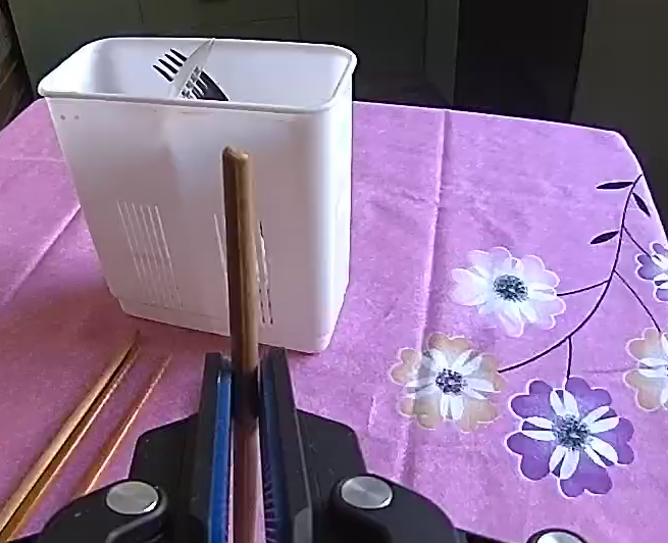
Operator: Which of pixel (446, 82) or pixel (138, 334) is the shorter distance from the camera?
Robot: pixel (138, 334)
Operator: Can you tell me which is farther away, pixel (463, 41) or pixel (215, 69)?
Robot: pixel (463, 41)
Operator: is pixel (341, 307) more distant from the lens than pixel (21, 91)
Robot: no
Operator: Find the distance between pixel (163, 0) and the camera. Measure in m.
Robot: roughly 1.67 meters
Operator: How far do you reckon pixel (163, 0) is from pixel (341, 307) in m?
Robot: roughly 1.61 meters
